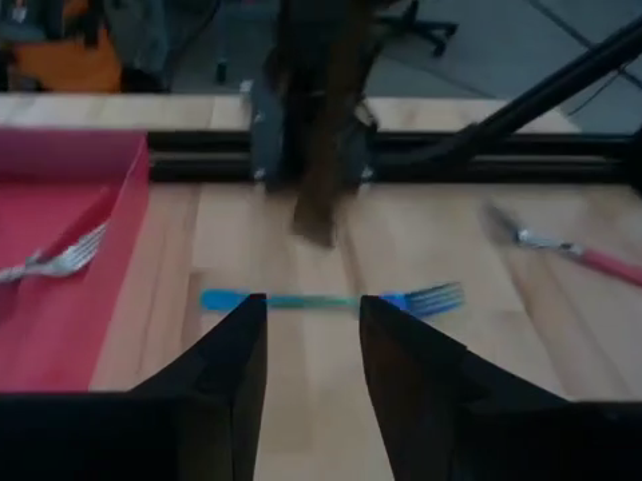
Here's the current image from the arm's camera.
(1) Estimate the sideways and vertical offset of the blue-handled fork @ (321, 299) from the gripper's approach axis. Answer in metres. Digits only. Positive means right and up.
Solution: 0.02, -0.11
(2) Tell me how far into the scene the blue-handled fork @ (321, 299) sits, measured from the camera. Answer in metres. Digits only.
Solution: 0.35
